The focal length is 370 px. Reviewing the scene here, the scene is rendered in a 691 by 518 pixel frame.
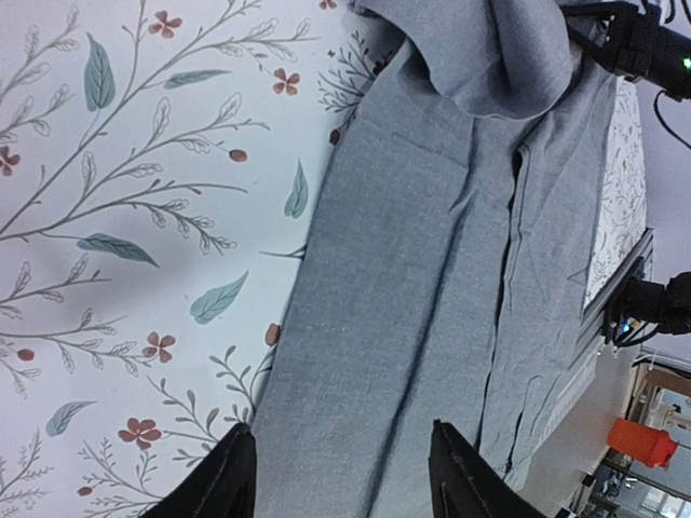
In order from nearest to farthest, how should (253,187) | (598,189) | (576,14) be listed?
(253,187), (576,14), (598,189)

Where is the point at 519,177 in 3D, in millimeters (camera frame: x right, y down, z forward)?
(130, -56, 245)

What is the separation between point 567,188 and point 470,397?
8.29 inches

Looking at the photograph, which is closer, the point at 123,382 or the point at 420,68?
the point at 123,382

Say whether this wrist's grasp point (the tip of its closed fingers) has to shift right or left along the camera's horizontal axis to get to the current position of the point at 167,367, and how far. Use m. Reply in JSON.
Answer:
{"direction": "left", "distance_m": 0.078}

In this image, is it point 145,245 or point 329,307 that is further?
point 329,307

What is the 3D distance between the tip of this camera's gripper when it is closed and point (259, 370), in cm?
8.7

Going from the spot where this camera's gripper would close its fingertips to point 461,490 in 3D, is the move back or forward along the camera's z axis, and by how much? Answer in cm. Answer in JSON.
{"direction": "back", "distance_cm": 2.8}

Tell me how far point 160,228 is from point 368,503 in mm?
231

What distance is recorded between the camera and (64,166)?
113 mm

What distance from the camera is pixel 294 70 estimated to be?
158 millimetres

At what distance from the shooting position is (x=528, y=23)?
16.6cm

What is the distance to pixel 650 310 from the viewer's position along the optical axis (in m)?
0.405

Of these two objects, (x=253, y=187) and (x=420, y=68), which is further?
(x=420, y=68)

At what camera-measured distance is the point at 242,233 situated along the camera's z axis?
15.7cm

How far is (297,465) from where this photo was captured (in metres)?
0.189

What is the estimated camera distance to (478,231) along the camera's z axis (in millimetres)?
235

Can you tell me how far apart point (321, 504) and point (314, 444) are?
0.056m

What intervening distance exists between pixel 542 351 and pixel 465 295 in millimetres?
145

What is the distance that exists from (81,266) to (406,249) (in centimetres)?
16.3

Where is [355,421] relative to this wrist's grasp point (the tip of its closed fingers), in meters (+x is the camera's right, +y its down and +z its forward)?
(0.008, 0.049, 0.113)

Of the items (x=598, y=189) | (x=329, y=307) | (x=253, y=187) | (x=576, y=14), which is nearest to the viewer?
(x=253, y=187)

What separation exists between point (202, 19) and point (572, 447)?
2.253 ft

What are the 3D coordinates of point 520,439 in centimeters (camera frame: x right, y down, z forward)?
(18.2, 18.9, 31.2)

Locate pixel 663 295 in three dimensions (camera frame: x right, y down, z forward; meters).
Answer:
(0.474, 0.061, 0.398)

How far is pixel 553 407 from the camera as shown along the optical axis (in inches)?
14.21

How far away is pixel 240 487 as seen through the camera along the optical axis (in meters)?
0.077
